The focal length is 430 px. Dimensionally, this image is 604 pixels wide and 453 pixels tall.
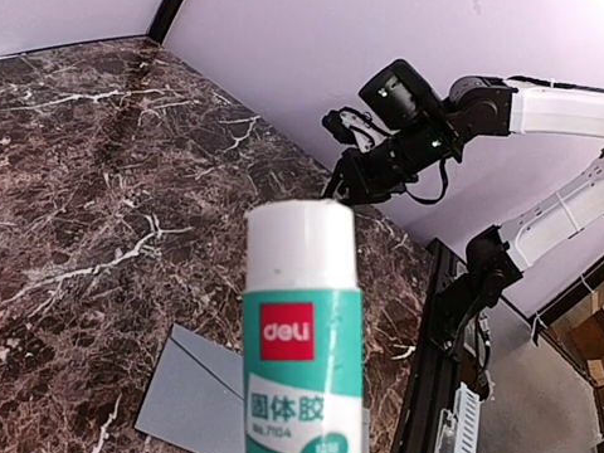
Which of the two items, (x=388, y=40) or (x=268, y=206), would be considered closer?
(x=268, y=206)

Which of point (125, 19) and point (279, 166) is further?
point (125, 19)

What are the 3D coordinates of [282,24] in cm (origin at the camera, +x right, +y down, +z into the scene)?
(-3.6, -38.6, 76.5)

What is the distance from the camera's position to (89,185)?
42.5 centimetres

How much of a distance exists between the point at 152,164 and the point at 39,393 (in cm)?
32.2

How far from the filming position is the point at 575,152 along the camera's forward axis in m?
0.67

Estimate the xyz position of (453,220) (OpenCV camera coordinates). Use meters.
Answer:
(0.293, -0.013, 0.802)

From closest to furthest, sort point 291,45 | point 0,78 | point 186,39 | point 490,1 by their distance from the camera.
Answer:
point 0,78 < point 490,1 < point 291,45 < point 186,39

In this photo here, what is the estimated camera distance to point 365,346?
49.1 cm

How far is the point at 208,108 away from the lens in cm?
69.1

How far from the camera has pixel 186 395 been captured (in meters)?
0.32

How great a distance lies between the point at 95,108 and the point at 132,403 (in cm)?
40.0

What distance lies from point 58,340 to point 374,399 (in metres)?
0.32

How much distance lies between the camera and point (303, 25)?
0.75 m

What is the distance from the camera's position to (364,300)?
55.2cm

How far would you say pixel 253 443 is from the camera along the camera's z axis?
7.2cm

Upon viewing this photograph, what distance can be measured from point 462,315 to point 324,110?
45.4 centimetres

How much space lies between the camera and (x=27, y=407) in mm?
243

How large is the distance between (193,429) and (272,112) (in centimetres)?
66.8

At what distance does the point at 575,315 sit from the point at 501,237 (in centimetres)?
348.4

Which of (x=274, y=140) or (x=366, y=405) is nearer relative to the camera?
(x=366, y=405)

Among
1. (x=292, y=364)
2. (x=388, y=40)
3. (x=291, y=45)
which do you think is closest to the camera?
(x=292, y=364)

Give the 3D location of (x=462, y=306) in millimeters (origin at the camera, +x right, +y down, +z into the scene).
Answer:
(235, 115, 596)
